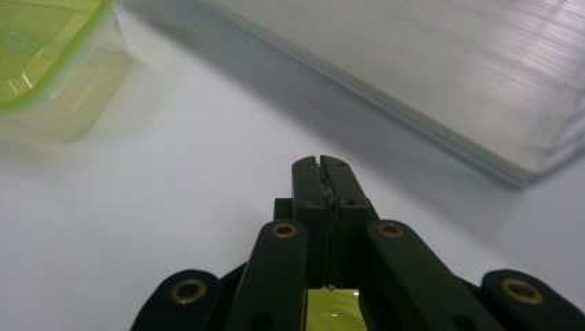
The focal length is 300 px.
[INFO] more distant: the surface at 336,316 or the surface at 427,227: the surface at 427,227
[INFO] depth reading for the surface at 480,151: 16.2 cm
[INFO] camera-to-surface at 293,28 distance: 21.0 cm
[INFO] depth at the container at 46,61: 16.8 cm
